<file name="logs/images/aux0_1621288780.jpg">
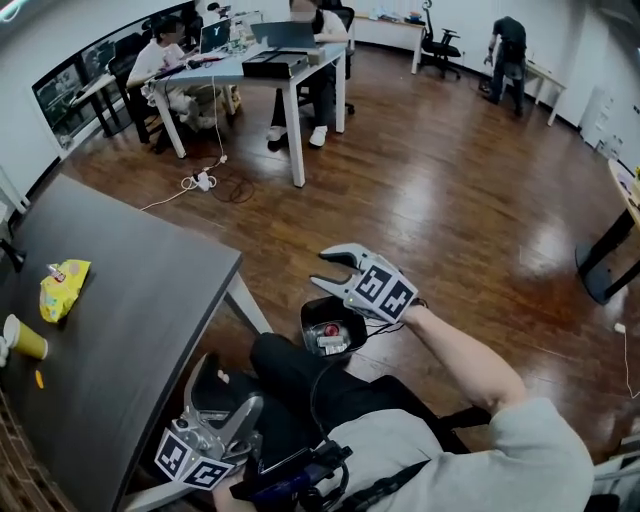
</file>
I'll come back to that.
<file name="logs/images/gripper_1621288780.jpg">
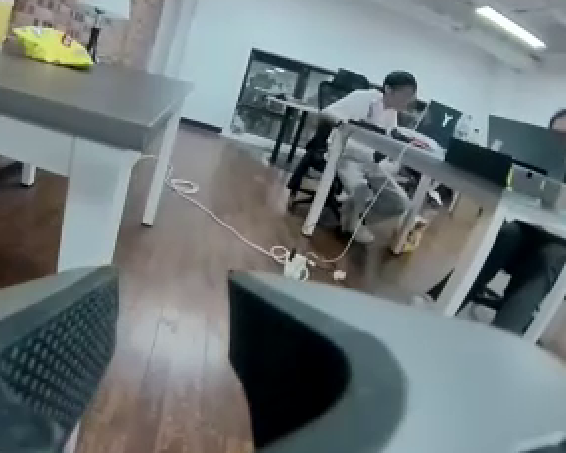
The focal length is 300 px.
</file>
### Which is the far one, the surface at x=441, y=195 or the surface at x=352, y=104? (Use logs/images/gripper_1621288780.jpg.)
Checking the surface at x=441, y=195 against the surface at x=352, y=104, the farther from the camera turns out to be the surface at x=441, y=195.

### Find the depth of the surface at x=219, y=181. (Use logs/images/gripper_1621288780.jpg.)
Along the camera's viewing axis, the surface at x=219, y=181 is 2.36 m out.

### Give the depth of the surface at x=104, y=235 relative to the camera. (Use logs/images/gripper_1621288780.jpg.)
From the lens, the surface at x=104, y=235 is about 0.26 m away.

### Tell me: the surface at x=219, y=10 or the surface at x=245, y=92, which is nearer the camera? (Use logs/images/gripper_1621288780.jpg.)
Between the surface at x=245, y=92 and the surface at x=219, y=10, the nearer to the camera turns out to be the surface at x=219, y=10.

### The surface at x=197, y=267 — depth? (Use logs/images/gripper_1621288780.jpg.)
The surface at x=197, y=267 has a depth from the camera of 1.33 m.

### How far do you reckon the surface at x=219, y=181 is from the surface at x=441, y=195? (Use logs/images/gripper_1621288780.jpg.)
As the crow flies, the surface at x=219, y=181 to the surface at x=441, y=195 is 3.78 m.

